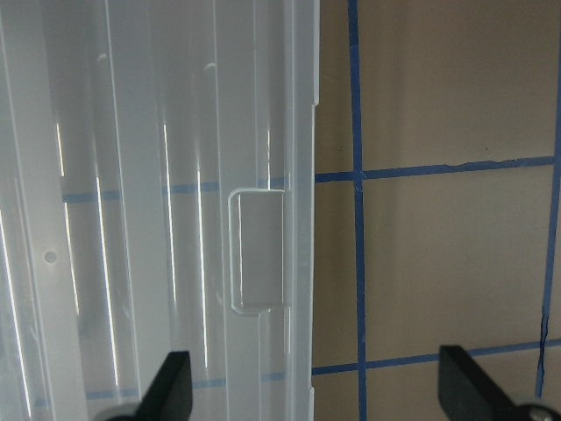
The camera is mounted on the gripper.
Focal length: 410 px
Input: Could you estimate how far the surface at (4, 78) is from the camera?
Output: 39.9 centimeters
Input: Depth of the surface at (421, 290) from the viewer?
Output: 49.3 centimeters
Input: From the viewpoint of this shot, is the surface at (17, 98) under 30 centimeters away? True or false?
Output: False
